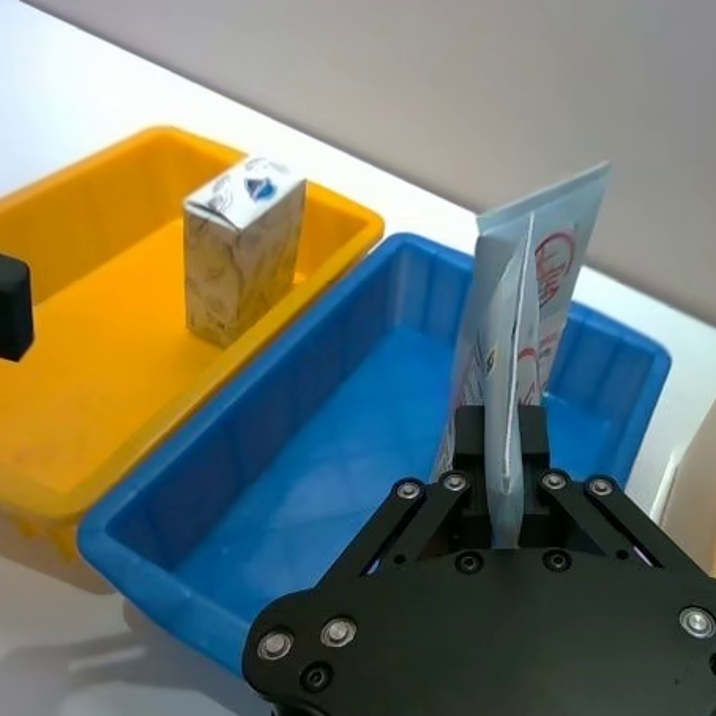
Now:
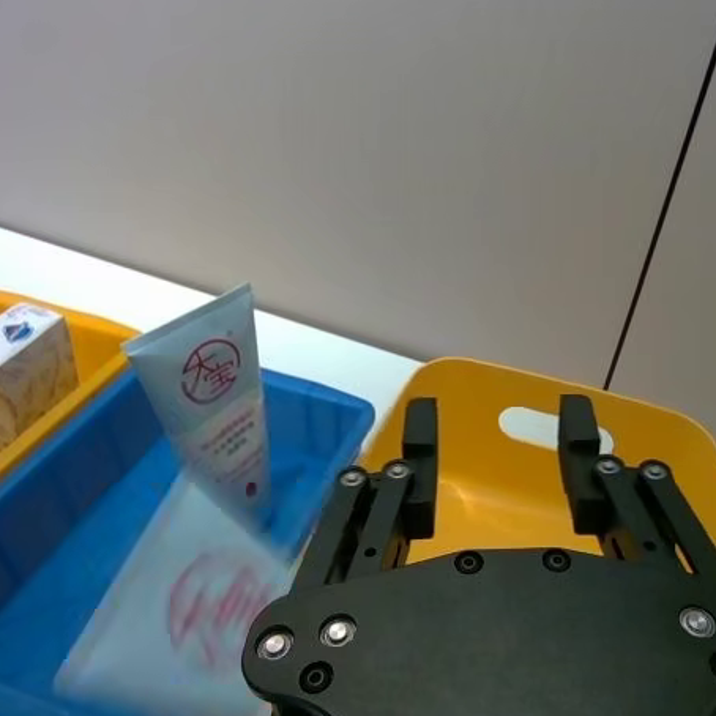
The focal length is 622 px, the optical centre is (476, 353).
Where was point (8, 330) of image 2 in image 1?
[250, 185]
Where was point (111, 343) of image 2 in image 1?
[334, 221]
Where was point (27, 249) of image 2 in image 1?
[218, 104]
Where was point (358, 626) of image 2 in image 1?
on the gripper
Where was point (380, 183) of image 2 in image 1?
[706, 66]
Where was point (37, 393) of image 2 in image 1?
[265, 267]
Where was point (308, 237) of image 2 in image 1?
[572, 127]
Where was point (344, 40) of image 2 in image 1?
out of view
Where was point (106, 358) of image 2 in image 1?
[330, 238]
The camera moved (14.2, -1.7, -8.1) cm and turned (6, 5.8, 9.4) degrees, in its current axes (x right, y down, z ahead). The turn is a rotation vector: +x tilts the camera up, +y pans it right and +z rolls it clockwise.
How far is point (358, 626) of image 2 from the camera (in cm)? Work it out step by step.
In image 1: it moves with the camera, so can't triangulate
Estimated depth ≈ 11.5 cm
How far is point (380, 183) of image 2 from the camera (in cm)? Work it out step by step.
In image 1: (706, 66)
Lens distortion: small
Without the rotation = (706, 66) rotated by (-6, -5.8, -9.4) degrees = (588, 122)
Disparity in x = 588 - 380 = 208 px
Pixels from centre = 588 - 476 = 112 px
Depth = (focal length * move right - pixels from centre * move ahead) / disparity = (622 * 14.2 - 112 * (-8.1)) / 208 = (8832.4 - (-907.2)) / 208 = 9739.6 / 208 = 46.8 cm
